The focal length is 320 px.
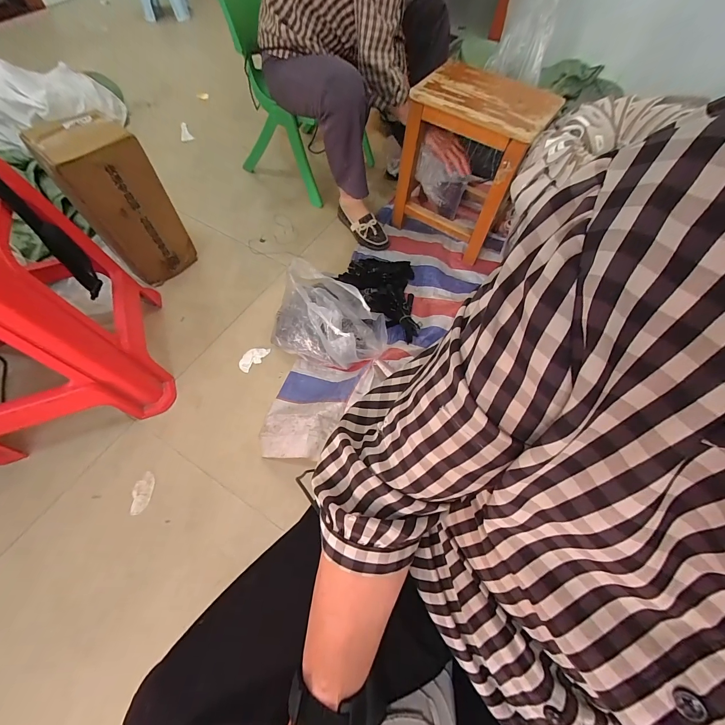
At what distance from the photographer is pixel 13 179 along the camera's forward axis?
0.56m

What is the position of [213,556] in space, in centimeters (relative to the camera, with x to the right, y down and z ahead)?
(-30.4, 39.6, 65.4)

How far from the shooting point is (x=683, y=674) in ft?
0.52

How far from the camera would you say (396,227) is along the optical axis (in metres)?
1.12

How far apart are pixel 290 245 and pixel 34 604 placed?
1072 mm

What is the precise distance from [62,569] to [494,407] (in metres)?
0.91

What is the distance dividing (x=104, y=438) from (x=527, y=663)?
908mm

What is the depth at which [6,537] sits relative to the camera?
66.8 centimetres

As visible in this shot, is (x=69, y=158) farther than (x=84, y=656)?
Yes

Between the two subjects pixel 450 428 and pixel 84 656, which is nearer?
pixel 450 428

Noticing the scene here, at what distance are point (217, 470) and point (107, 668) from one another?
1.178 feet

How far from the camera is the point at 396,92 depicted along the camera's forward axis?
0.81m

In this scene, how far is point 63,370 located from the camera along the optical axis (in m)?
0.61

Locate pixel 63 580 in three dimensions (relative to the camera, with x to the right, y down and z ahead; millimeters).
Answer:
(-591, 431, 632)

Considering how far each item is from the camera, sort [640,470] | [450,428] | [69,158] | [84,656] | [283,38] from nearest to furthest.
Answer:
[640,470] < [450,428] < [84,656] < [69,158] < [283,38]

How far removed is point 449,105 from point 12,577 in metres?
1.38

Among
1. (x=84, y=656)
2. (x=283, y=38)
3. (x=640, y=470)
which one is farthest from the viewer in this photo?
(x=283, y=38)

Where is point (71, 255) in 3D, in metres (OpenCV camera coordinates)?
(-0.562, -0.206, 0.618)

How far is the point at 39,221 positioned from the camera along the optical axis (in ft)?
1.83

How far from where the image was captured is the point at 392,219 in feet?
3.67

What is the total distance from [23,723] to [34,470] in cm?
44.4

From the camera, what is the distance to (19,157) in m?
1.10

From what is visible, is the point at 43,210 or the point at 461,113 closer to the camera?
the point at 43,210
